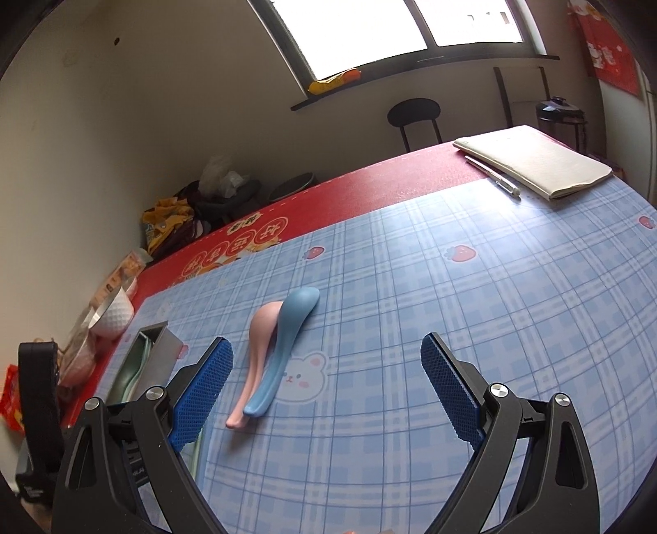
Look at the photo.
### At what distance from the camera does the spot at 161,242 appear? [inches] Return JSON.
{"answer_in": 32.2}

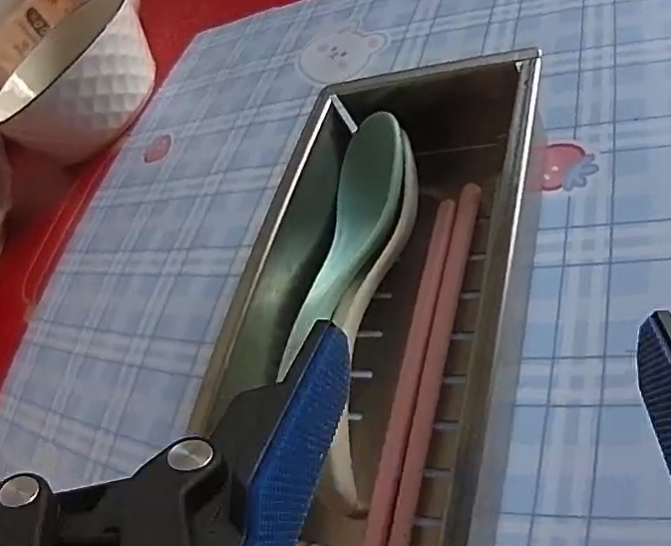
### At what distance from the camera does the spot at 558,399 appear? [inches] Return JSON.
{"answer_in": 6.8}

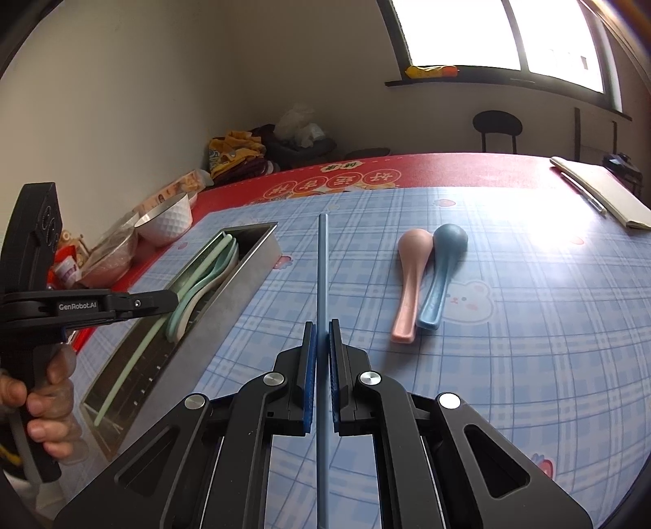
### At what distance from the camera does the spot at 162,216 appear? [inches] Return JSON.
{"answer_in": 16.7}

